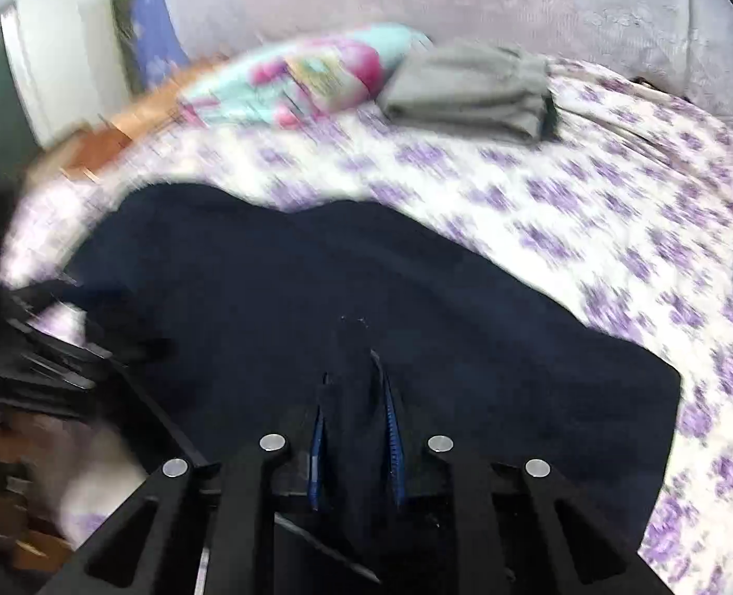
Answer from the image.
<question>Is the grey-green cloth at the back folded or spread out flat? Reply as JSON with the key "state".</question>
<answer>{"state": "folded"}</answer>
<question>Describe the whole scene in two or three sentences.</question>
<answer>A black gripper is working with a large dark cloth spread over a white surface with a purple floral pattern. Behind it lie a grey-green cloth and a turquoise item with a pink flower pattern. Another dark, blurry mechanical part shows at the left edge.</answer>
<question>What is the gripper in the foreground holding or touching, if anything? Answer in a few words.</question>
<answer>A dark piece of fabric</answer>
<question>How far from the camera would you say the spot at 302,286 is? No need to be exact.</question>
<answer>~21 cm.</answer>
